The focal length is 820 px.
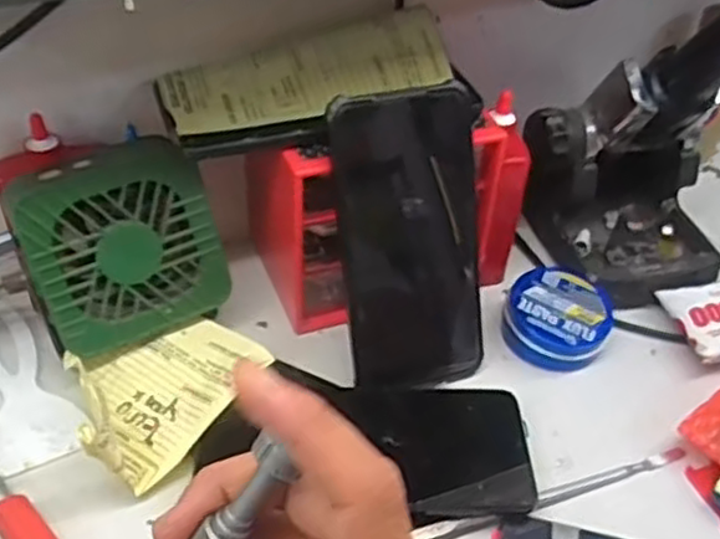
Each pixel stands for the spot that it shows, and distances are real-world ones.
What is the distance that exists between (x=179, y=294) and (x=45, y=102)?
0.124 m

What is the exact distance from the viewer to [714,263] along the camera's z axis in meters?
0.529

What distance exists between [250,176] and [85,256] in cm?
12.6

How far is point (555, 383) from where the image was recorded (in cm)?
47.5

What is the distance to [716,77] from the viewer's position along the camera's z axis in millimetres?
442

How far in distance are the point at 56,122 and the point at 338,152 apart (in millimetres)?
161

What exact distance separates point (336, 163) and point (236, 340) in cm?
11.5

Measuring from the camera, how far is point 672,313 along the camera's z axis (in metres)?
0.502

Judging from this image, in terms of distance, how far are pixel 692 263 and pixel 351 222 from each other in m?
0.243

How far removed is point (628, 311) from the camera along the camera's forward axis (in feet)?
1.710

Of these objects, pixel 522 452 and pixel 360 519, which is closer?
pixel 360 519

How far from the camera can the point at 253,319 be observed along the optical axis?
1.646 feet

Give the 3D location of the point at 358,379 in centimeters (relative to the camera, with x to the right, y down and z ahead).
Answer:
(-0.1, 6.1, 44.7)

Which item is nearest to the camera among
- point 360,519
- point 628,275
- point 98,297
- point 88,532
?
point 360,519

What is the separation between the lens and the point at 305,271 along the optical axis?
48.0cm

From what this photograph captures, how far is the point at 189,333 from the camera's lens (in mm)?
460

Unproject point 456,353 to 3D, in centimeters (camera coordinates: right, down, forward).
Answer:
(5.5, 4.8, 46.0)

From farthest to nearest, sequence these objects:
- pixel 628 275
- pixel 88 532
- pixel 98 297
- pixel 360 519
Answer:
1. pixel 628 275
2. pixel 98 297
3. pixel 88 532
4. pixel 360 519

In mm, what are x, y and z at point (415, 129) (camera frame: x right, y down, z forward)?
(28, -71, 420)

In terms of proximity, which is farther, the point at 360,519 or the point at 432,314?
the point at 432,314

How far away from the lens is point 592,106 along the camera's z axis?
0.505 metres

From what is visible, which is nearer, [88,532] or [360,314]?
[88,532]

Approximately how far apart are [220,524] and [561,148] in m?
0.342
